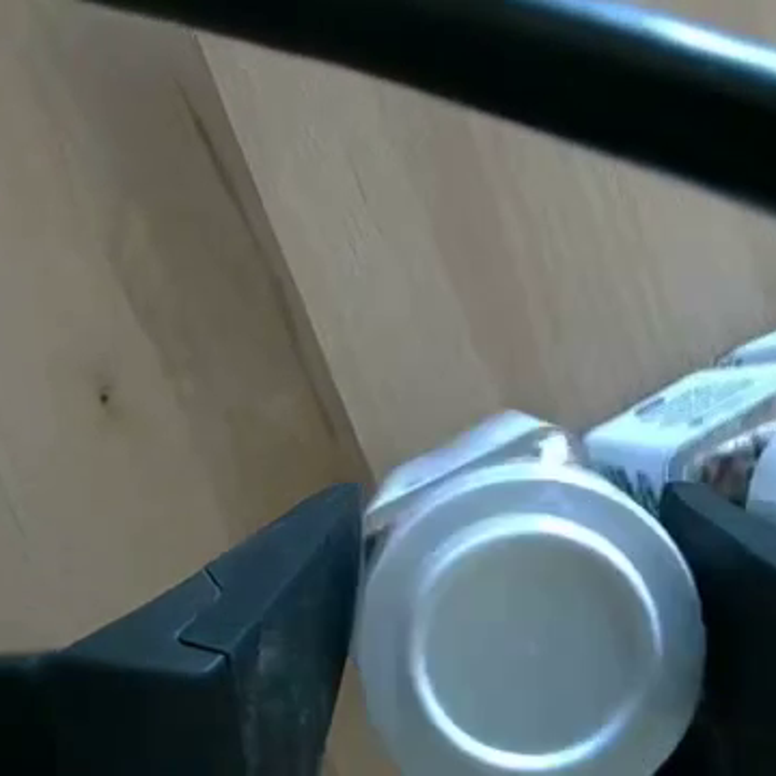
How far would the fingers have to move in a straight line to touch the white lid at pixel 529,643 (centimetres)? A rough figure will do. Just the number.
3
